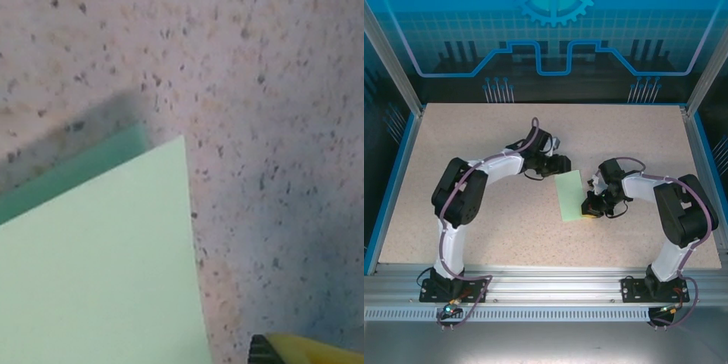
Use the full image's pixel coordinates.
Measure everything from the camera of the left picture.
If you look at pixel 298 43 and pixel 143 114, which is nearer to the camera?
pixel 143 114

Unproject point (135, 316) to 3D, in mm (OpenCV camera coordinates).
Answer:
(-14, 40, 164)

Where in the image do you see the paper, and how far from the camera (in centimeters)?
(69, 312), 14.7 centimeters

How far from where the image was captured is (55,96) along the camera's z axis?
13.7 centimetres

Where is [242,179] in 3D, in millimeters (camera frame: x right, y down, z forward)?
(20, -1, 192)

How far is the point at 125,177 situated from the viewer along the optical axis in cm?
15.6

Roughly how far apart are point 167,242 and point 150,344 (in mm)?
32

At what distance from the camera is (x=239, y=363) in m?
0.20

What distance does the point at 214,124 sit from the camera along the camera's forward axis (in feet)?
0.59

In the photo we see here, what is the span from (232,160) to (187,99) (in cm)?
2.9

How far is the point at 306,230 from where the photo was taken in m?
0.22

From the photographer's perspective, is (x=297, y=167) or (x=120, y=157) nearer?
(x=120, y=157)

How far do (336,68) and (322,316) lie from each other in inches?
4.02

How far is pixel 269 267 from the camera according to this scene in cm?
20.8

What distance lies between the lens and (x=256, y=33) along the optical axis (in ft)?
0.62

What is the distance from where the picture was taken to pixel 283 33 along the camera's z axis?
201 millimetres

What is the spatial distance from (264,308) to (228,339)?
0.02 m

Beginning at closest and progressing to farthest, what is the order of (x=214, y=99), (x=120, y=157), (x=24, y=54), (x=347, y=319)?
(x=24, y=54) → (x=120, y=157) → (x=214, y=99) → (x=347, y=319)
